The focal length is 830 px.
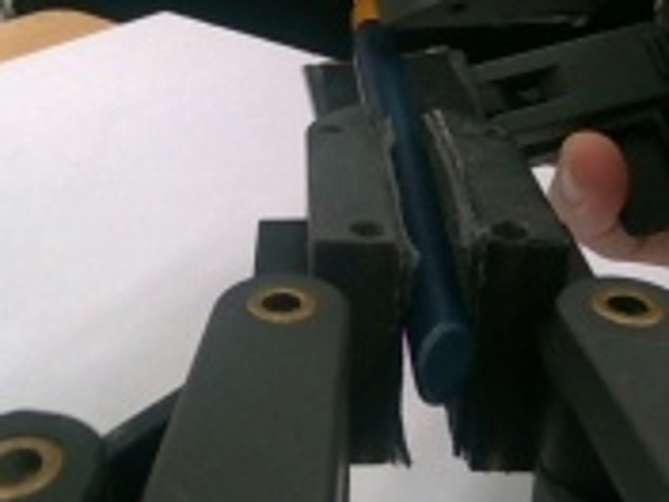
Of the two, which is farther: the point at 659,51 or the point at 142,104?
the point at 142,104

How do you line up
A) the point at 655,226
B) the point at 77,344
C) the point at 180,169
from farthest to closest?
the point at 180,169
the point at 77,344
the point at 655,226

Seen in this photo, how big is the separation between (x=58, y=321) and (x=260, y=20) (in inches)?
37.43

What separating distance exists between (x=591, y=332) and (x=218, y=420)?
3.3cm

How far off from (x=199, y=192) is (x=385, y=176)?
28.6cm

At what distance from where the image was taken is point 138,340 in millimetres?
280

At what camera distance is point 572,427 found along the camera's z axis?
0.263 ft

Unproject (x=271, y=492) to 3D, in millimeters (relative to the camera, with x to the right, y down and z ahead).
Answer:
(-4, 16, 56)

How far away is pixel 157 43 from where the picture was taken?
52.6 cm

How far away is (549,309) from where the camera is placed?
0.272ft

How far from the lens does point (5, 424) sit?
65 millimetres

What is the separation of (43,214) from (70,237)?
2.1 centimetres

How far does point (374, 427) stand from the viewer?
0.087 meters

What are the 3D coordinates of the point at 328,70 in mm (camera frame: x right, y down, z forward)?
(-1, -40, 179)

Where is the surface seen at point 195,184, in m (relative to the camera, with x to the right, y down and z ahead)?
(-0.064, -0.031, 0.376)

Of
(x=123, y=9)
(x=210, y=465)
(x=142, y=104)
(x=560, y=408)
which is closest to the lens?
(x=210, y=465)

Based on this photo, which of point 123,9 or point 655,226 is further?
point 123,9

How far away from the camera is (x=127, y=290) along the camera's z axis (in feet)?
0.990

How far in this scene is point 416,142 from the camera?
11.3cm

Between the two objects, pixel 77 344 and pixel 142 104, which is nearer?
pixel 77 344

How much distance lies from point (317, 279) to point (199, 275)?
243 mm

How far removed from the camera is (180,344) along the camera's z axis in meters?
0.282
